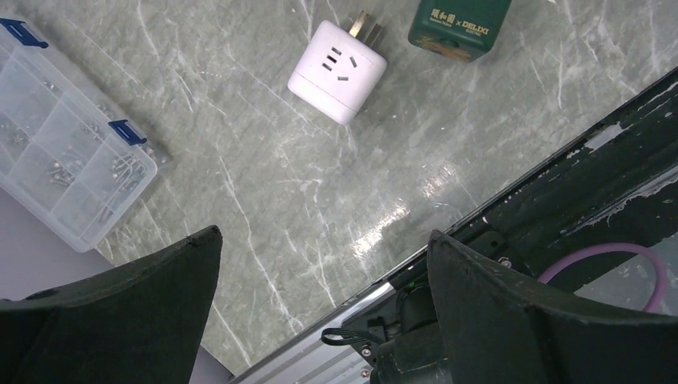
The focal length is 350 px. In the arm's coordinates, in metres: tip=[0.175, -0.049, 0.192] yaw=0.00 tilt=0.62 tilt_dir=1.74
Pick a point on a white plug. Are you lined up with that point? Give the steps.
White plug: at (340, 68)
Going straight down, the gripper lands at: (356, 158)
Offset right in the picture ≈ -0.009 m
Offset up in the picture ≈ 0.077 m
Picture right, in the arm's axes = (cos(yaw), sin(yaw)) = (cos(0.00), sin(0.00)) = (1.000, 0.000)
Picture up, in the arm's axes = (-sin(yaw), cos(yaw)) = (0.000, 1.000)
Move = offset right × picture right + offset up × picture up = -0.009 × (1.000, 0.000) + 0.077 × (0.000, 1.000) = (-0.009, 0.077) m
Target = tip + move = (0.175, -0.049) + (-0.009, 0.077) = (0.166, 0.028) m
Length of the move = √((-0.009)² + 0.077²) = 0.078 m
Lined up (within 0.02 m)? 0.078 ≥ 0.02, so no
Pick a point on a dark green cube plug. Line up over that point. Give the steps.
Dark green cube plug: at (455, 27)
Going straight down, the gripper lands at: (356, 158)
Offset right in the picture ≈ 0.069 m
Offset up in the picture ≈ 0.103 m
Picture right, in the arm's axes = (cos(yaw), sin(yaw)) = (cos(0.00), sin(0.00)) = (1.000, 0.000)
Picture up, in the arm's axes = (-sin(yaw), cos(yaw)) = (0.000, 1.000)
Move = offset right × picture right + offset up × picture up = 0.069 × (1.000, 0.000) + 0.103 × (0.000, 1.000) = (0.069, 0.103) m
Target = tip + move = (0.175, -0.049) + (0.069, 0.103) = (0.244, 0.054) m
Length of the move = √(0.069² + 0.103²) = 0.124 m
Lined up before the move (within 0.02 m)? 0.124 ≥ 0.02, so no
